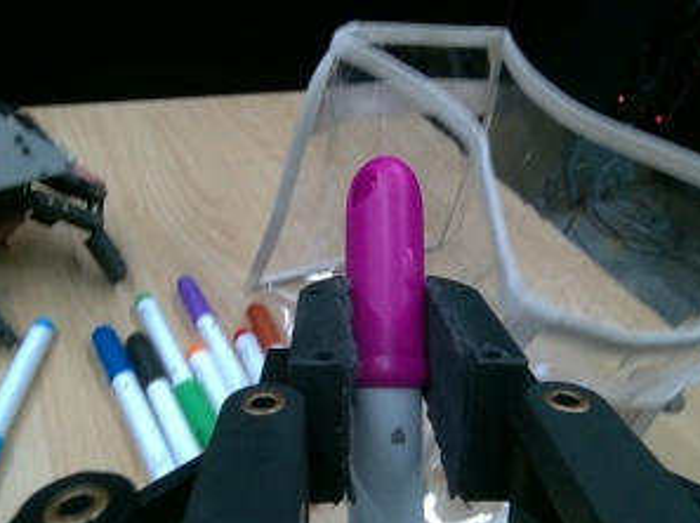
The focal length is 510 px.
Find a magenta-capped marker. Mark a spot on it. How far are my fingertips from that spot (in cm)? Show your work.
Where the fingertips would meet: at (383, 312), depth ≈ 11.2 cm
Magenta-capped marker: at (382, 253), depth ≈ 10.6 cm
Ahead = object depth − fingertip depth = 10.6 − 11.2 = -0.6 cm
Right of the fingertips ≈ -0.1 cm
Down from the fingertips ≈ -1.3 cm
Distance = √(ahead² + right² + down²) = √((-0.6)² + (-0.1)² + (-1.3)²) = 1.4 cm
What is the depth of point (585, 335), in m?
0.16
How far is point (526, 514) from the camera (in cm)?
7.0
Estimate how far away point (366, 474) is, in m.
0.09
